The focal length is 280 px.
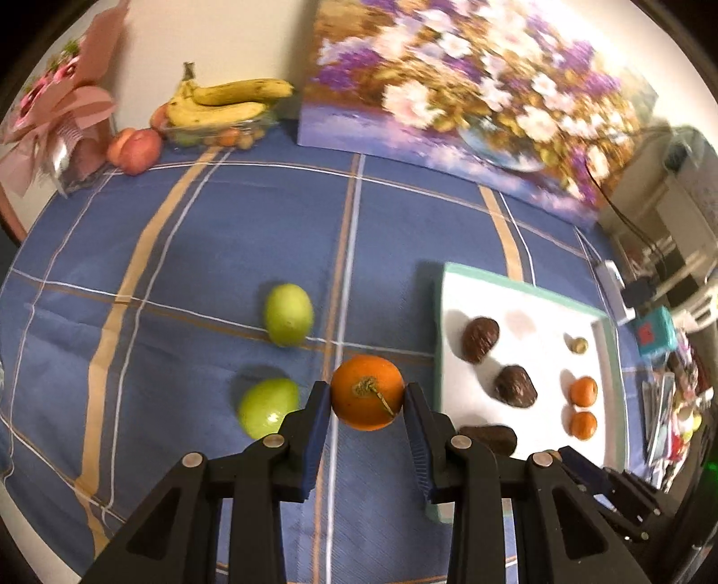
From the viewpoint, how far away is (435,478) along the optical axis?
6.4 centimetres

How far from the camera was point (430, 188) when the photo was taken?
1.140ft

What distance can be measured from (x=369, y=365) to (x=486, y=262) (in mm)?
246

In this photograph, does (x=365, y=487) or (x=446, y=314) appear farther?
(x=446, y=314)

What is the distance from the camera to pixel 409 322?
0.25m

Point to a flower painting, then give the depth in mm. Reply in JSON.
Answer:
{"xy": [471, 103], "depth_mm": 283}

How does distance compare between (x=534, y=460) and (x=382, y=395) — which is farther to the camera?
(x=382, y=395)

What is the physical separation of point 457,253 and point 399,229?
0.07 metres

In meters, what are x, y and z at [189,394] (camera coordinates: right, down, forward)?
(-0.142, 0.065, 0.187)

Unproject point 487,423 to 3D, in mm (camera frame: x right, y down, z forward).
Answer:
(114, 99, 221)

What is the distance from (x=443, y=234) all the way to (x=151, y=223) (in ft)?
1.16

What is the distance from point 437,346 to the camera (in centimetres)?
22.7

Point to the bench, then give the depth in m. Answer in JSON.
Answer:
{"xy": [225, 234], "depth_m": 0.256}

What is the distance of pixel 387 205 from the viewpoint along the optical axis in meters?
0.31

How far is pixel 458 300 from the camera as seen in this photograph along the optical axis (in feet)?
0.89

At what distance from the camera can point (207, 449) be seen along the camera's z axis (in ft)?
0.56

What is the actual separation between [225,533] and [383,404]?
0.573ft

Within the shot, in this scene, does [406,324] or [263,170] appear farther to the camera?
[263,170]

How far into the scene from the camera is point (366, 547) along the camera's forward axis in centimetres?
15.9
